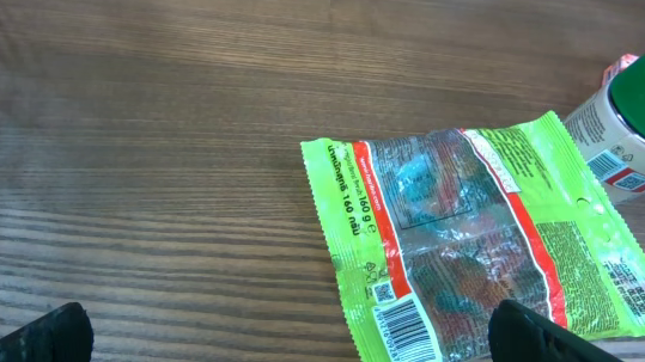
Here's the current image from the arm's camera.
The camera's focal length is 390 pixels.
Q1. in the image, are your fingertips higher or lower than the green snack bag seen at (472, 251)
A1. Lower.

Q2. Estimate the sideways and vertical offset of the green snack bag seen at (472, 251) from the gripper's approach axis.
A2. 3.7 inches right / 1.9 inches down.

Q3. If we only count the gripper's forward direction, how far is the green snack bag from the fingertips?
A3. 3.8 inches.

